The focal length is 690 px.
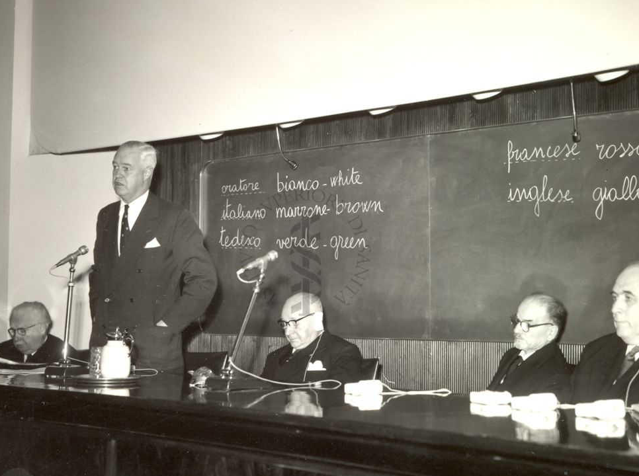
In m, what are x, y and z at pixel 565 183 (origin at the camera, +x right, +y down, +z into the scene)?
(1.15, -0.25, 3.25)

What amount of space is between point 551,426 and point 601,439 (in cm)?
16

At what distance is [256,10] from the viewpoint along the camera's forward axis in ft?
12.5

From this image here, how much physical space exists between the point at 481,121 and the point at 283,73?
3.50 feet

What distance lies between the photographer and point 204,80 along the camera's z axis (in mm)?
3999

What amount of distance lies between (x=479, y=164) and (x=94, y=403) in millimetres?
2190

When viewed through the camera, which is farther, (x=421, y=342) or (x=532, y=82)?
(x=421, y=342)

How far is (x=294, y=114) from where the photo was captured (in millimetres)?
3682

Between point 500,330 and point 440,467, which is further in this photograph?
point 500,330

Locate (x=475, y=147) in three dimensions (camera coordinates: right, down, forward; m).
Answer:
(0.78, -0.46, 3.49)

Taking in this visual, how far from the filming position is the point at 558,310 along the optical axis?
9.29 ft

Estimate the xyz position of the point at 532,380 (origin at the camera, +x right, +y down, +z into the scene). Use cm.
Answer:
(83, 55, 269)

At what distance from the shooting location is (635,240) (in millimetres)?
3071

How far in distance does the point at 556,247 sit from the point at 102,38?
3.04m

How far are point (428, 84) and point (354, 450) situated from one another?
199 cm

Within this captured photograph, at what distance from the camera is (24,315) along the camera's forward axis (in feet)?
12.4

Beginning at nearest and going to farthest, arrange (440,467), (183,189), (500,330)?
(440,467) → (500,330) → (183,189)

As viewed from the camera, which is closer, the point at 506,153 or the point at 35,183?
the point at 506,153

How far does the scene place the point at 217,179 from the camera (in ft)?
14.4

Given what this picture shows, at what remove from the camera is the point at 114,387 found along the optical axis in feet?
7.67

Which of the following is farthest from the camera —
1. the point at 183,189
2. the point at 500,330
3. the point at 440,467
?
the point at 183,189

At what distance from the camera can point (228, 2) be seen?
3.90 meters

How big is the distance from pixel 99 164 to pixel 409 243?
2.23 metres
